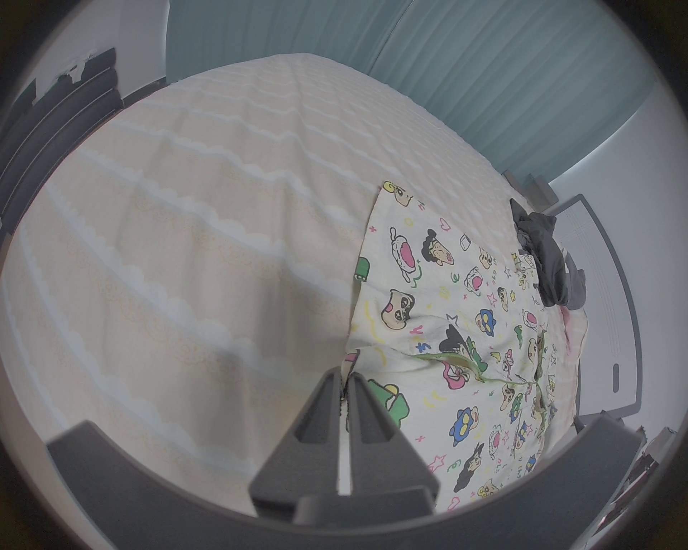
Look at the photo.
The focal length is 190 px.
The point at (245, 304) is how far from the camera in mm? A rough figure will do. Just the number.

121

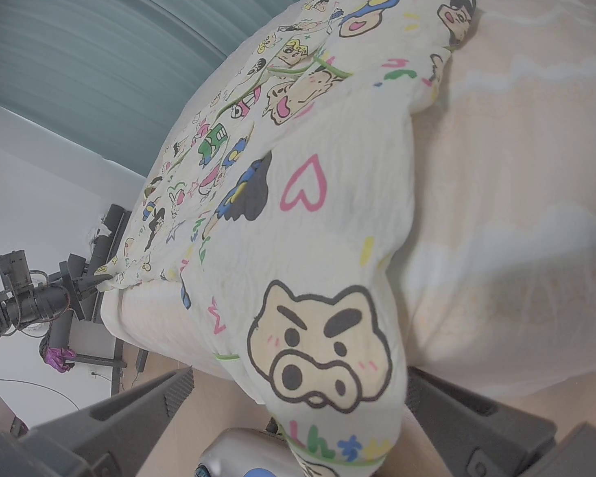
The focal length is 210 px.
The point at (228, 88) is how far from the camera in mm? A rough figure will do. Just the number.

367

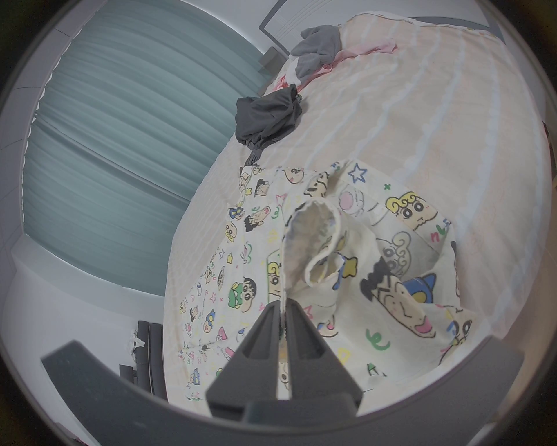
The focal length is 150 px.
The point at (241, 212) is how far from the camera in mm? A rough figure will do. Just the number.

333

